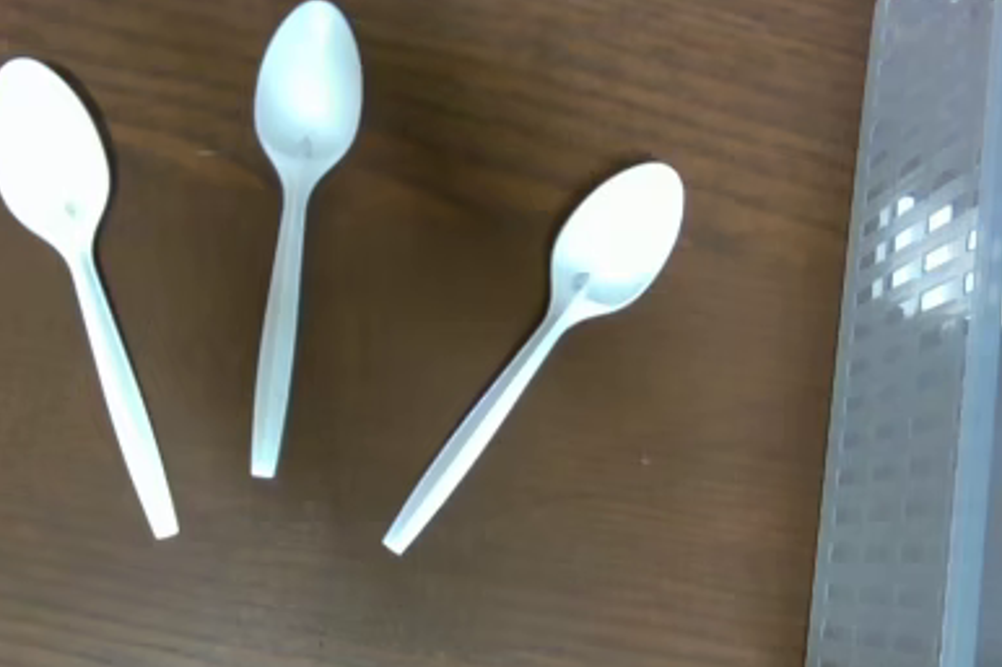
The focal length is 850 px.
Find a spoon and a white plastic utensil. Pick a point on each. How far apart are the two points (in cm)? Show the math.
Spoon: pixel (619, 237), depth ≈ 30.5 cm
White plastic utensil: pixel (48, 159), depth ≈ 28.9 cm
Offset across the image ≈ 20.2 cm
Depth offset = 30.5 − 28.9 = 1.6 cm
Straight-line distance = √(offset across the image² + depth offset²) = √(20.2² + 1.6²) = 20.3 cm
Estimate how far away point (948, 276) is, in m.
0.253
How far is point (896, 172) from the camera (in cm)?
29.7
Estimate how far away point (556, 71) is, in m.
0.321
